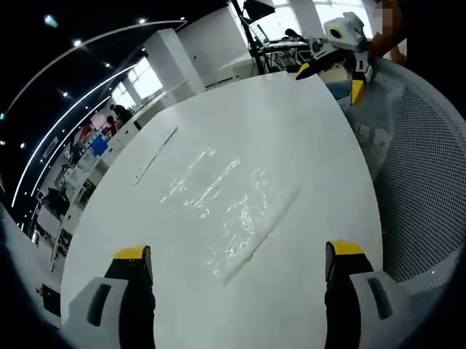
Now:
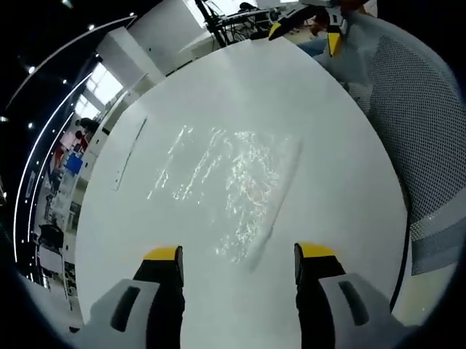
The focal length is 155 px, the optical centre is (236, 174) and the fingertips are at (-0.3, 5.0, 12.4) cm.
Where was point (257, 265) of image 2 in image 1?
[230, 281]
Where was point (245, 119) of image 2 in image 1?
[260, 155]
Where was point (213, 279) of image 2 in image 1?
[193, 284]
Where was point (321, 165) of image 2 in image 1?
[310, 211]
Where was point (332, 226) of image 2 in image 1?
[303, 266]
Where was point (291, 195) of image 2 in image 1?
[276, 231]
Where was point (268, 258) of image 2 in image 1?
[242, 277]
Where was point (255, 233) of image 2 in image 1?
[236, 254]
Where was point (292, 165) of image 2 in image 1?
[285, 206]
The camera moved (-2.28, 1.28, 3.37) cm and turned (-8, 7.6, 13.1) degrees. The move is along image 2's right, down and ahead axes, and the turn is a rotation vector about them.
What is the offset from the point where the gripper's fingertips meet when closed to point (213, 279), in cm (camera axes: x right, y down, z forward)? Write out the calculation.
Same point in image 1: (193, 284)
Lens distortion: too large to triangulate
Estimated depth ≈ 15.2 cm
Right of the camera ≈ -2.8 cm
Down from the camera ≈ 12.6 cm
Offset = (right, down, depth) − fingertips = (-2.8, 12.6, 15.2) − (-0.3, 5.0, 12.4) = (-2.5, 7.6, 2.8) cm
Would the fingertips close on that exact spot? no
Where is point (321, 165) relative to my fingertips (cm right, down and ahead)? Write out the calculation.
Same point in image 1: (310, 211)
Lens distortion: large, but it mostly cancels out here
Corrected for the turn = (310, 211) rotated by (8, -7.6, -13.1) degrees = (289, 173)
Shift in x = 289 − 321 = -32 px
Pixels from centre = 289 − 236 = 53 px
Depth = (focal length × move right − pixels from centre × move ahead) / shift = (155 × (-2.28) − 53 × 3.37) / (-32) = (-353.4 − 178.61) / (-32) = -532.01 / (-32) = 16.6 cm
Right of the camera ≈ 10.2 cm
Down from the camera ≈ -1.1 cm
Offset = (right, down, depth) − fingertips = (10.2, -1.1, 16.6) − (-0.3, 5.0, 12.4) = (10.5, -6.1, 4.2) cm
Would the fingertips close on that exact spot? no
